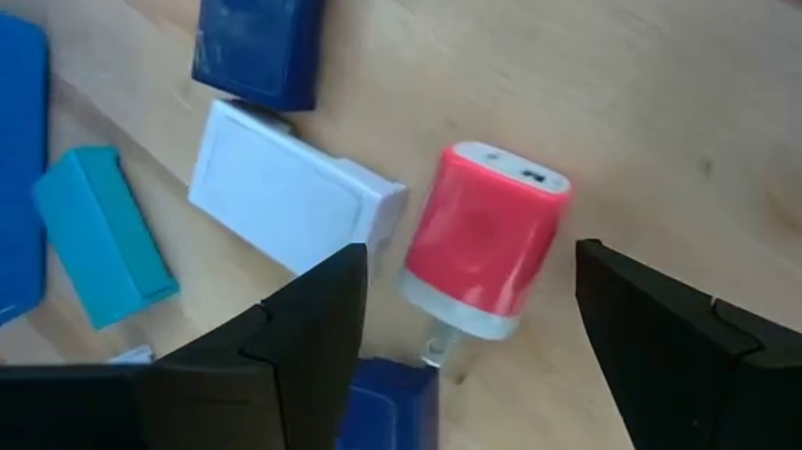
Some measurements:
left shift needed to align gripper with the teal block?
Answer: yes
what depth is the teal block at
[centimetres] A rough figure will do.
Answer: about 17 cm
